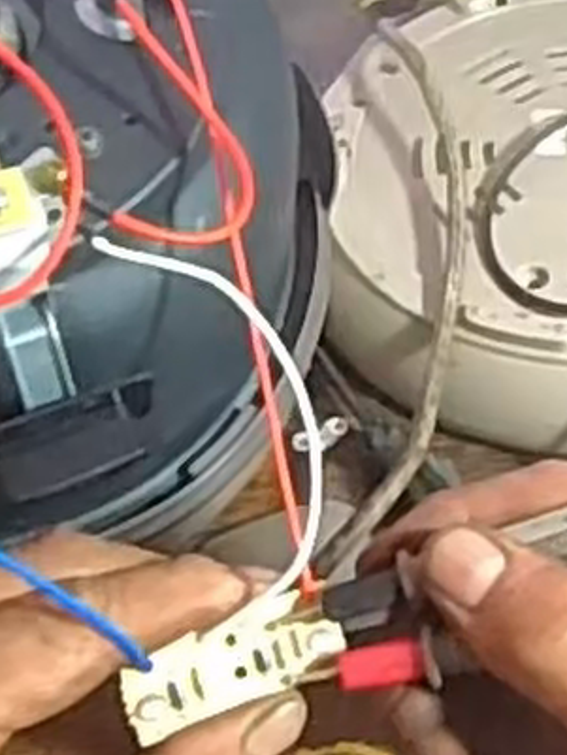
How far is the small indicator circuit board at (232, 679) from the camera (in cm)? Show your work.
Edges: (125, 720), (338, 623)
True span ≈ 5.0 cm
Apparent span = sqrt((338 - 125)^2 + (720 - 623)^2) = 234 px
Focal length ≈ 1350 px
Distance from the camera = focal length * true span / apparent span = 1350 * 5.0 / 234 = 28.8 cm
